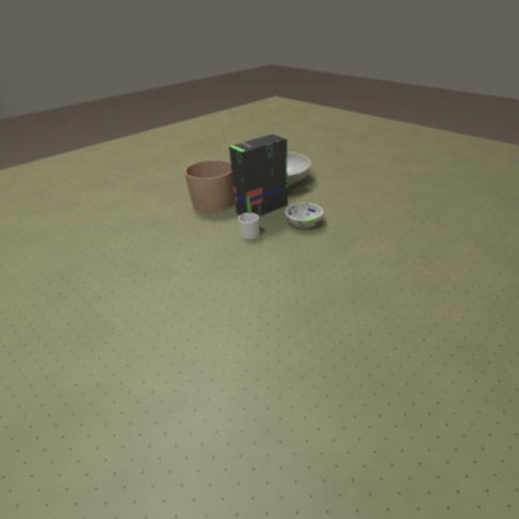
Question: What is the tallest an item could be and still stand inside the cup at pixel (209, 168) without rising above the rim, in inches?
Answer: 2.4

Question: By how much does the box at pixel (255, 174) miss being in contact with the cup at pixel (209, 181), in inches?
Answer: 0.9

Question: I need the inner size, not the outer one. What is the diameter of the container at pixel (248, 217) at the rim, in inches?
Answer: 1.1

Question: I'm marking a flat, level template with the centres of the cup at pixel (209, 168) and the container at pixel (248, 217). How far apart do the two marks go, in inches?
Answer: 5.4

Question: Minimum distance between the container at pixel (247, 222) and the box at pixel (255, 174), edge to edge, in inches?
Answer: 1.0

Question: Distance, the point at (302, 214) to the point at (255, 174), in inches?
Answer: 4.1

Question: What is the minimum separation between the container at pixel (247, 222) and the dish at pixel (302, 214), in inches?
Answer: 1.9

